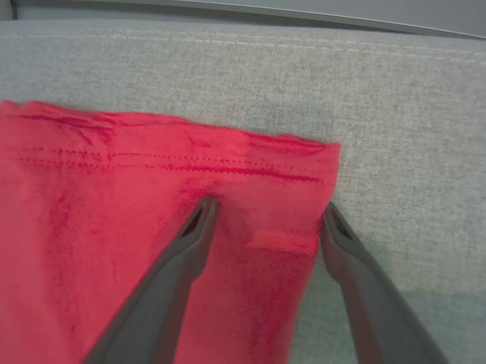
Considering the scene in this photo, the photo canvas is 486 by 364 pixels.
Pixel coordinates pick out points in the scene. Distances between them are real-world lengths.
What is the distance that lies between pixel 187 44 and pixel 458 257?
162 mm

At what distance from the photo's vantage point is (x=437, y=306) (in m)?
0.10

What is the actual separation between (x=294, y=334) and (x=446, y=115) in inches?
4.60

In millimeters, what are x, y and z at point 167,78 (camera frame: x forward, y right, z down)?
(130, -39, -54)

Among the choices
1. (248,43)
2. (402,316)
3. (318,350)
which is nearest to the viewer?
(402,316)

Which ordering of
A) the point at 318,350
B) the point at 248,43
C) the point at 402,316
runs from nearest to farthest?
the point at 402,316
the point at 318,350
the point at 248,43

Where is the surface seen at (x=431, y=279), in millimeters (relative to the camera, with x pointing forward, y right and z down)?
(98, 79, 41)

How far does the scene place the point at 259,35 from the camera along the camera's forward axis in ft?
0.41

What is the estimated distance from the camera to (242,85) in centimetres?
12.4

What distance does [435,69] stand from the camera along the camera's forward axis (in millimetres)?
108

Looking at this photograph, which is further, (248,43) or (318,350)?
(248,43)

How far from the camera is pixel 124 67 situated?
0.455 ft

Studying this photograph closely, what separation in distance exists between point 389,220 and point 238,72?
10.0cm

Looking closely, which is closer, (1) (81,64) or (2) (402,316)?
(2) (402,316)

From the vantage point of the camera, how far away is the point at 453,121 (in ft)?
0.34

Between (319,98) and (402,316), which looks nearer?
(402,316)

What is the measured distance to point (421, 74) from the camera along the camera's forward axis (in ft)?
0.36

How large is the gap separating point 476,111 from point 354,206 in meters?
0.07

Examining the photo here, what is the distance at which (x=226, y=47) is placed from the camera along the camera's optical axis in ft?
0.42

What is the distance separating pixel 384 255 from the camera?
4.03 inches

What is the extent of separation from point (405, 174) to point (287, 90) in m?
0.07

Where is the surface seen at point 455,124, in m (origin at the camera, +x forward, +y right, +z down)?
(0.103, 0.095, -0.026)
